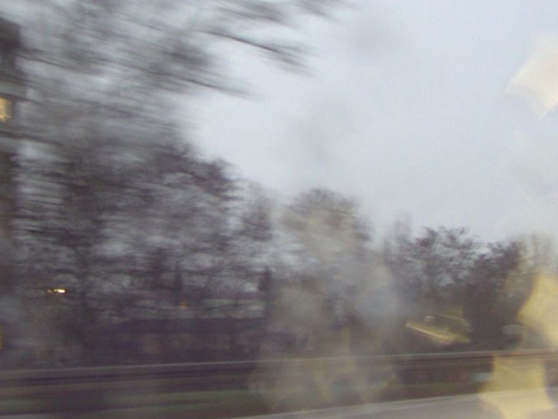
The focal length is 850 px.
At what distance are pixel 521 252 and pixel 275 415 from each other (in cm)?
5916

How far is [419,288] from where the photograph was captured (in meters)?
53.6

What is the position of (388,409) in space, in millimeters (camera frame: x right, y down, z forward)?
(1656, 2957, 13140)

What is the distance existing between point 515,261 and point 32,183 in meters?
57.0

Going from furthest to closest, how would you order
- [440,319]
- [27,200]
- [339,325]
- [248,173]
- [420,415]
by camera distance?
1. [440,319]
2. [339,325]
3. [248,173]
4. [27,200]
5. [420,415]

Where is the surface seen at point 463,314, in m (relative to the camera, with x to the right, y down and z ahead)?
(11.99, 6.73, 57.61)

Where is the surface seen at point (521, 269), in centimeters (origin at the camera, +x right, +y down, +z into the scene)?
(1776, 445, 6587)

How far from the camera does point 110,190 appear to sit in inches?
663

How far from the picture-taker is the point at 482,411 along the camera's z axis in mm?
13226

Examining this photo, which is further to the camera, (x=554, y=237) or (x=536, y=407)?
(x=554, y=237)

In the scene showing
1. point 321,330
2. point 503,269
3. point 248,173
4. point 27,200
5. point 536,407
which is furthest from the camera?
point 503,269

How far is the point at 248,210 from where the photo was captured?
41.6m

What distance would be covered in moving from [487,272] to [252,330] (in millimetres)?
22138

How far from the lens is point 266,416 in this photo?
11986 mm

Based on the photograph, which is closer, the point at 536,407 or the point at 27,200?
the point at 536,407

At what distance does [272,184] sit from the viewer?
4704cm

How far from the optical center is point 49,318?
16.0 metres

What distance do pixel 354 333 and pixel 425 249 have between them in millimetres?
9598

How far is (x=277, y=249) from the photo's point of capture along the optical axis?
155 ft

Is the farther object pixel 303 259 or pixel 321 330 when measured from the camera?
pixel 321 330

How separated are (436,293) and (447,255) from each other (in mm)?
2500

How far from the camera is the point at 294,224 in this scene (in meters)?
43.7

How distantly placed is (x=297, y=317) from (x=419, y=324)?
32.4ft
